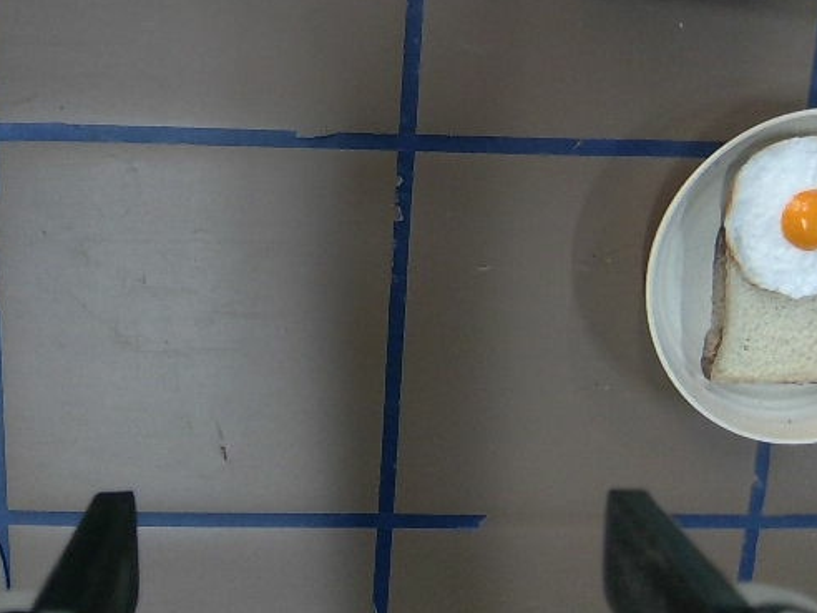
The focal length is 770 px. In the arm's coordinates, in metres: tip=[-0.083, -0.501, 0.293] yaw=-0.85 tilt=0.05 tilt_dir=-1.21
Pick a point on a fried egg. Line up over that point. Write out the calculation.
Fried egg: at (777, 215)
Where the gripper would land: (307, 266)
Offset right in the picture ~ 0.265 m
Offset up in the picture ~ 0.027 m
Picture right, in the arm's axes = (cos(yaw), sin(yaw)) = (cos(-0.85), sin(-0.85)) = (0.660, -0.751)
Picture up, in the arm's axes = (-sin(yaw), cos(yaw)) = (0.751, 0.660)
Move = offset right * picture right + offset up * picture up = 0.265 * (0.660, -0.751) + 0.027 * (0.751, 0.660) = (0.195, -0.181) m
New position = tip + move = (-0.083, -0.501) + (0.195, -0.181) = (0.112, -0.682) m
Distance to move = sqrt(0.195**2 + (-0.181)**2) = 0.266 m
Already lined up (within 0.02 m)? 0.266 >= 0.02, so no
